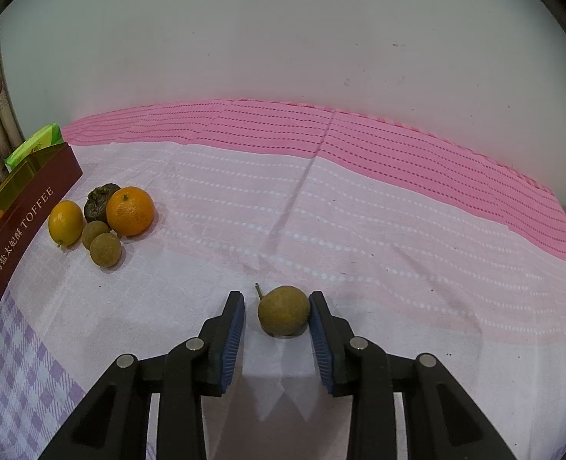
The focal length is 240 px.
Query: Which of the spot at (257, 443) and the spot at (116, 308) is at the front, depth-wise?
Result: spot at (257, 443)
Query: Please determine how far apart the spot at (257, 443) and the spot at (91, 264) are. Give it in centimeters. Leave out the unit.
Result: 16.6
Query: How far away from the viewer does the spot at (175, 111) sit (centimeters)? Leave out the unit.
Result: 32.1
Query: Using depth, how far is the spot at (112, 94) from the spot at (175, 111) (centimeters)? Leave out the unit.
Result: 23.9
